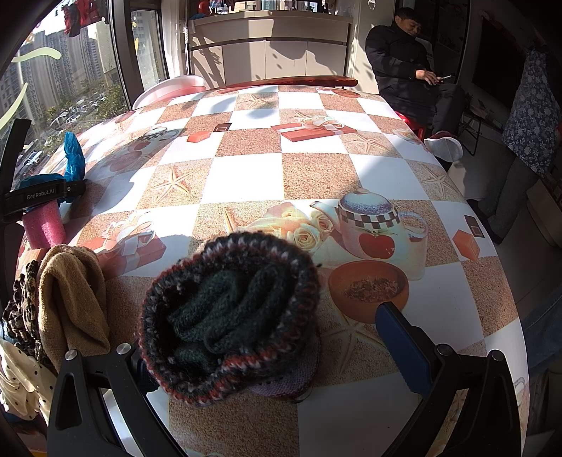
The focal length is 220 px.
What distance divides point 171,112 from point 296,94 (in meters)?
0.212

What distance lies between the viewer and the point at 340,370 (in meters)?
0.092

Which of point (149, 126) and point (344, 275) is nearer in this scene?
point (344, 275)

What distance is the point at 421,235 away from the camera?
0.145 meters

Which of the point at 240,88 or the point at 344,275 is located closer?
the point at 344,275

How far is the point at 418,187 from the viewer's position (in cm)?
18.1

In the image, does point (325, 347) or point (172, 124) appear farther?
point (172, 124)

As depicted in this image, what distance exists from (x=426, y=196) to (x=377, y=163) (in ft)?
0.198

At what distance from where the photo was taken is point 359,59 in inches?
43.98

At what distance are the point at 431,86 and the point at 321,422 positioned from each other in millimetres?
1390

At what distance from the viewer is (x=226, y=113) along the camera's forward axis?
28.0 centimetres

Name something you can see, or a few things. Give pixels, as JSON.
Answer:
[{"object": "knitted hat", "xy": [228, 316]}]

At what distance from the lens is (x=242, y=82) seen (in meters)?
1.299

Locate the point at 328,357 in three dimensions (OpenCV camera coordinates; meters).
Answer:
(0.024, 0.066, 0.097)

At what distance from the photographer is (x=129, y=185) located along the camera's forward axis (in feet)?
0.615

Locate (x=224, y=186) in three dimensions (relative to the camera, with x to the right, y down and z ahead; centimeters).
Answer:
(-4.7, -3.5, 17.7)

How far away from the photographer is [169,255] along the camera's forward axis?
13.5 centimetres

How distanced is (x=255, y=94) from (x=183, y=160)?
0.194 meters
